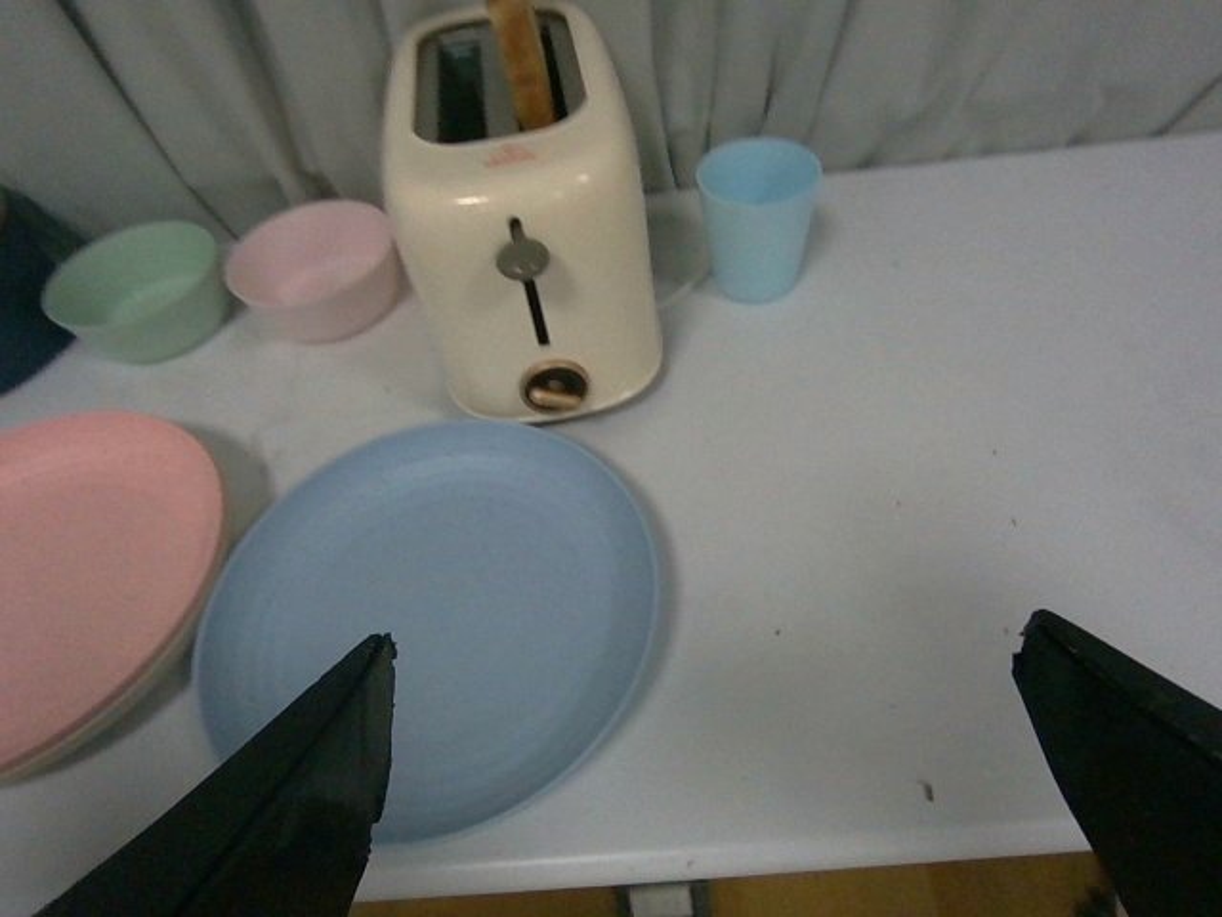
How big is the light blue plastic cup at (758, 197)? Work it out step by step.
Real size: about 10.5 cm
Opposite edges: (758, 138), (758, 302)
Size in the image = 302 - 138 = 164 px
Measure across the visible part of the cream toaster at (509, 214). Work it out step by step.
Real size: about 12.2 cm
Opposite edges: (395, 232), (642, 194)
Size in the image = sqrt((642 - 395)^2 + (232 - 194)^2) = 250 px
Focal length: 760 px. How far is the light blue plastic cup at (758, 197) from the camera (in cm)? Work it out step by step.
Distance from the camera = focal length * real size / size in the image = 760 * 10.5 / 164 = 48.7 cm
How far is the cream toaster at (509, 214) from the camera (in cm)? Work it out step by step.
Distance from the camera = focal length * real size / size in the image = 760 * 12.2 / 250 = 37.1 cm
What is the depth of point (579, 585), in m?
0.390
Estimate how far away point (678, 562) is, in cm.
39.8
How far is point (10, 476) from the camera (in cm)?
46.8
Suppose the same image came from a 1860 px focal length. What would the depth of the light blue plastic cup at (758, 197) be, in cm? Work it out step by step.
Distance from the camera = focal length * real size / size in the image = 1860 * 10.5 / 164 = 119.1 cm
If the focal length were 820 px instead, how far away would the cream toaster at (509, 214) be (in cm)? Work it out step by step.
Distance from the camera = focal length * real size / size in the image = 820 * 12.2 / 250 = 40.0 cm
